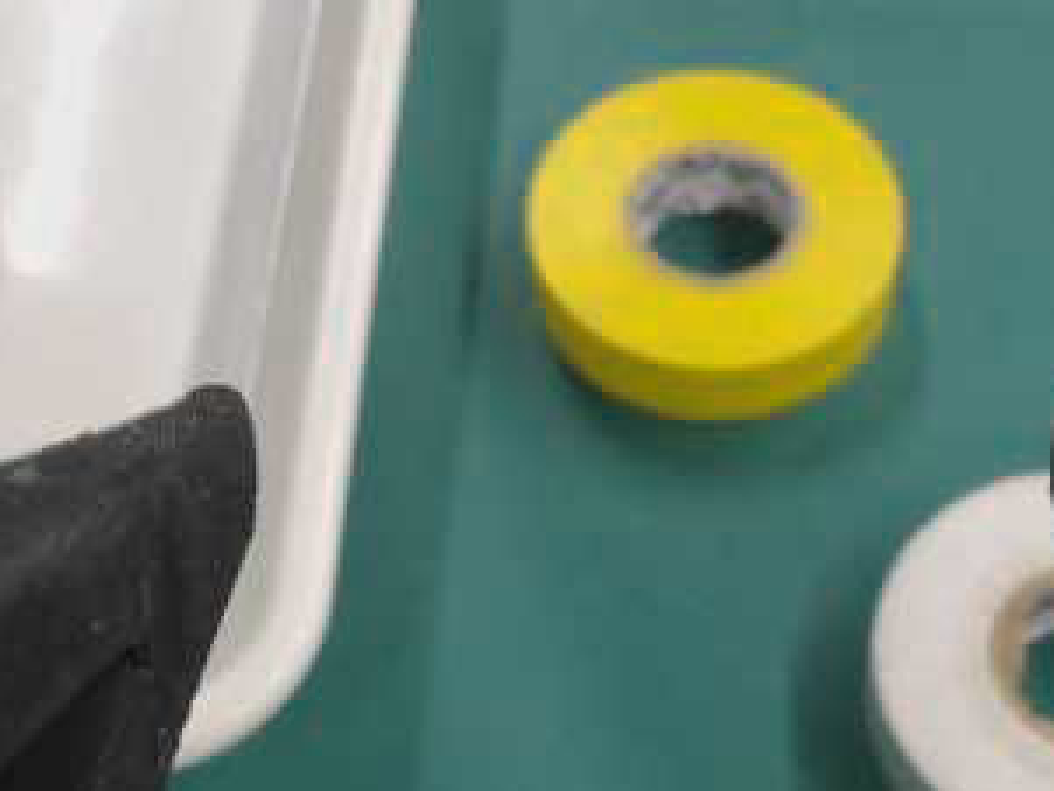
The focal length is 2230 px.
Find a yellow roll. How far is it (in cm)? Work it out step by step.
Location: (684, 344)
Edges: (530, 245), (901, 245)
Size in pixels = 901 - 530 = 371 px
Real size: about 7.3 cm
Distance = focal length * real size / size in pixels = 2230 * 7.3 / 371 = 43.9 cm
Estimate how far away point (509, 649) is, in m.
0.410
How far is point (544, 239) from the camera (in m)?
0.441
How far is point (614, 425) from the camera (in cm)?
43.8
